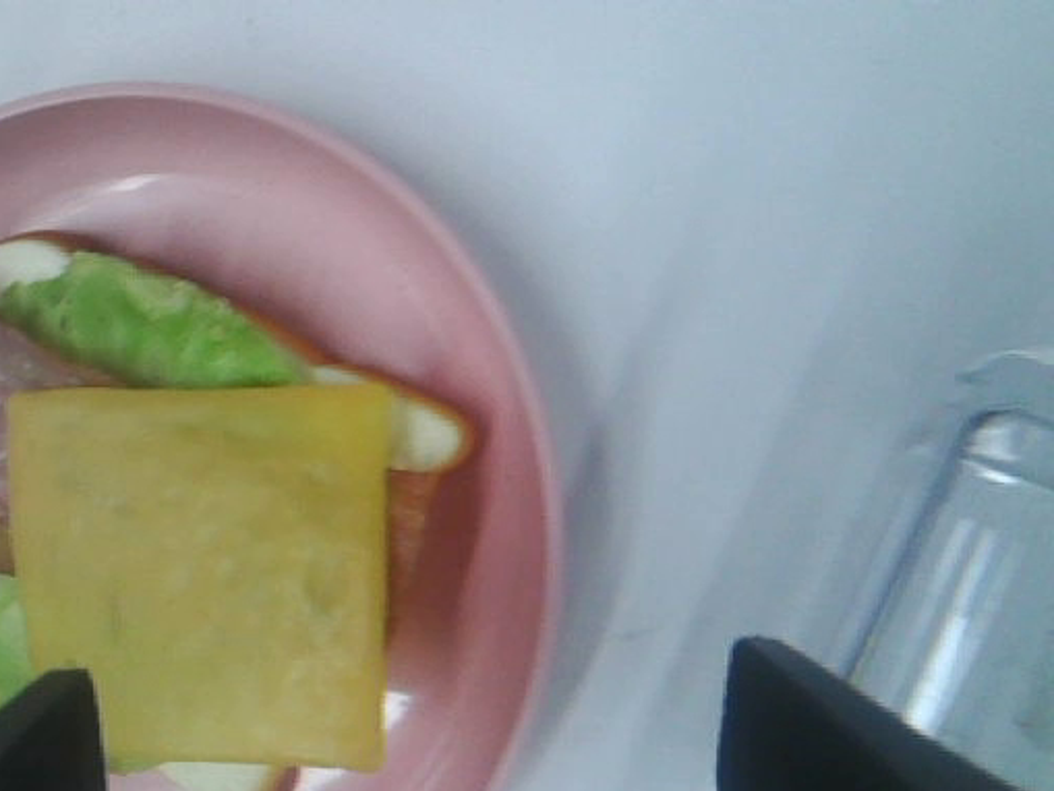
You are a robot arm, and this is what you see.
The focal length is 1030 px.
Input: Is the width of the yellow cheese slice shorter than 0.1 m?
Output: yes
Input: The pink plate at column 210, row 185 is the goal: which vertical direction on screen gets the yellow cheese slice there?
Output: up
